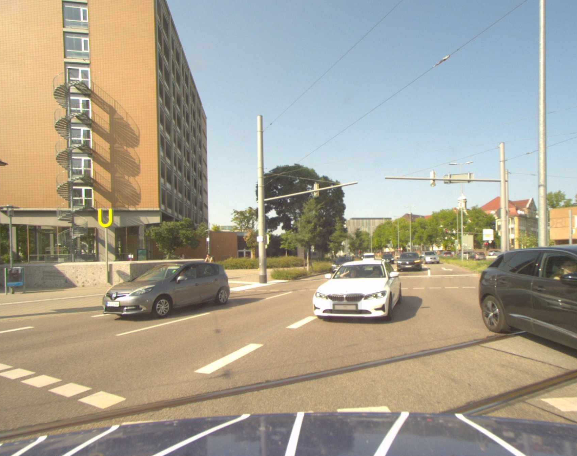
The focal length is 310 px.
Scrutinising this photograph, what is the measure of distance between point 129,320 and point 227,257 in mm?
35791

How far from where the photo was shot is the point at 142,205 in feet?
130

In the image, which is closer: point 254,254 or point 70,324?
point 70,324

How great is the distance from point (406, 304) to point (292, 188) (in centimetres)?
5178

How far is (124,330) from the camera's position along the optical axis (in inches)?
310

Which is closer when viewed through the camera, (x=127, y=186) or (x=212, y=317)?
(x=212, y=317)

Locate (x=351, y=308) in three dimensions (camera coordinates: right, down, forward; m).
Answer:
(1.50, 1.92, 7.05)

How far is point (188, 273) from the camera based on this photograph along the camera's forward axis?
1037 cm

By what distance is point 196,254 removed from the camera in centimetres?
4391

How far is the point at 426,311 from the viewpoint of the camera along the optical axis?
863 cm

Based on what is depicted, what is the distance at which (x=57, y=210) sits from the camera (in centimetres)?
3862

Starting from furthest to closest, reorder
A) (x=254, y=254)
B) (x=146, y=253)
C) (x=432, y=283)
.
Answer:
(x=254, y=254), (x=146, y=253), (x=432, y=283)

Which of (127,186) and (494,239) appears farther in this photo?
(494,239)

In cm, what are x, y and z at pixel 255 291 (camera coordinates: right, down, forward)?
(-174, 351, 1671)

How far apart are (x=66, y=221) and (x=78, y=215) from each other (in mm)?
1547

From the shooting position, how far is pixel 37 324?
943 cm

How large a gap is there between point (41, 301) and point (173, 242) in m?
27.1

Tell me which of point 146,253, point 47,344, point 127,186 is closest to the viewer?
point 47,344

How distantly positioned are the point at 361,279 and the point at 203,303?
526 centimetres

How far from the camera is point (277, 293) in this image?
14904mm

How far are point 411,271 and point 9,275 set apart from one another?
26.9 metres

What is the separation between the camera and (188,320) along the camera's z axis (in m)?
8.90

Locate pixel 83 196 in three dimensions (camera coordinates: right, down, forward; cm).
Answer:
(-2477, -356, 3910)
